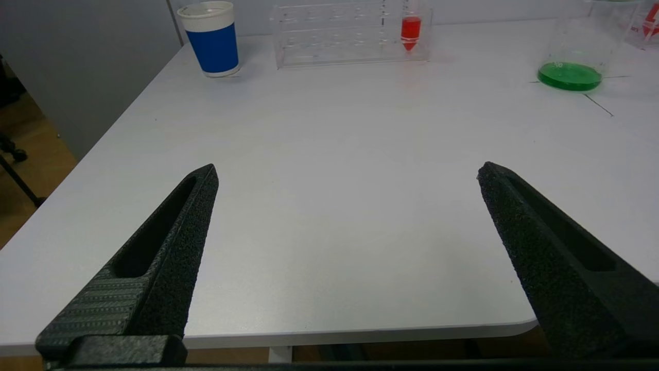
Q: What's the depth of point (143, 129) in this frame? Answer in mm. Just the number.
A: 407
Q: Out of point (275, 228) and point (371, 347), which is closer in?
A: point (371, 347)
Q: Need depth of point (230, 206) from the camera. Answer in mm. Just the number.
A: 298
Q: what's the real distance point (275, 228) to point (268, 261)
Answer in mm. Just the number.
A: 33
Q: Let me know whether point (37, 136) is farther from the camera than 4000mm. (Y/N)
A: N.
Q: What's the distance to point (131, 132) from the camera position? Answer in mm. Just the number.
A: 405
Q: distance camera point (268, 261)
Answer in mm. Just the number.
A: 251
